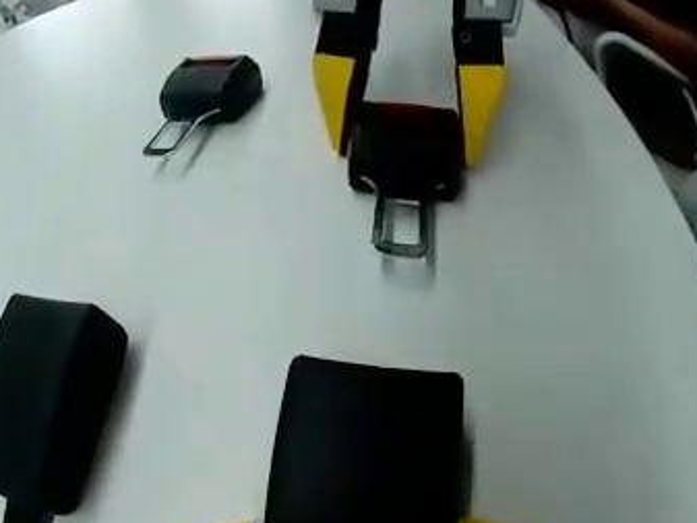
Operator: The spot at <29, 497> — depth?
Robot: 9.7 centimetres
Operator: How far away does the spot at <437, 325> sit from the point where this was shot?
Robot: 15.4 centimetres
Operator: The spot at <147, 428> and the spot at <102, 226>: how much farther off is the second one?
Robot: 5.9 centimetres
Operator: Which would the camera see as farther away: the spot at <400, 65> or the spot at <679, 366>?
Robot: the spot at <400, 65>
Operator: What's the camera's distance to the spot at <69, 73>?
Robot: 31.6 centimetres
